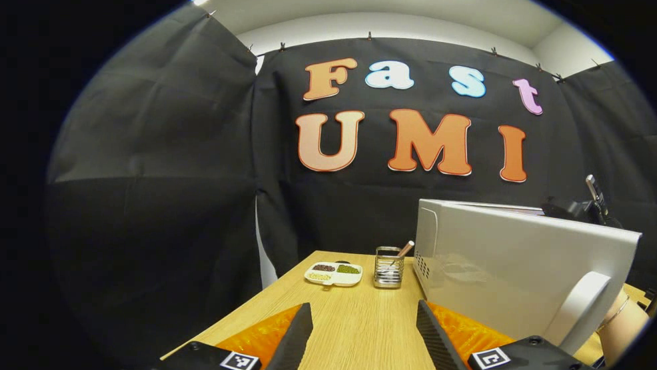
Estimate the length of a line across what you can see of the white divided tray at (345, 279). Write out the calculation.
Real span ≈ 16.2 cm
Edge pixels: (306, 271), (362, 276)
Apparent span = √((362 − 306)² + (276 − 271)²) = 56 px
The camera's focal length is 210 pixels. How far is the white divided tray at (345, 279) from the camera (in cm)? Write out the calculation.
Distance = focal length × real span ÷ apparent span = 210 × 16.2 ÷ 56 = 60.8 cm
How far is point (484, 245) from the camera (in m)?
0.255
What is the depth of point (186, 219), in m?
0.561
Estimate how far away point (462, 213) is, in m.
0.323
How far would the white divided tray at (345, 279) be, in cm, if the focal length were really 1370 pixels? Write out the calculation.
Distance = focal length × real span ÷ apparent span = 1370 × 16.2 ÷ 56 = 396.3 cm
